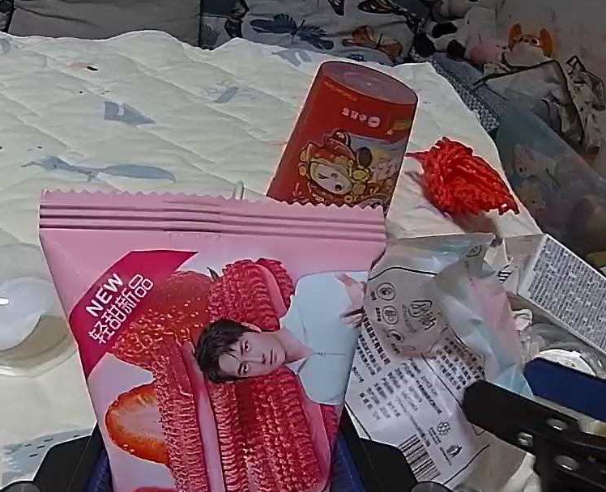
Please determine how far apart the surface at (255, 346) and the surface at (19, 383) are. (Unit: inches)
Approximately 6.1 in.
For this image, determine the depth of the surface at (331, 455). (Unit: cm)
The camera is 9.7 cm from the surface at (331, 455).
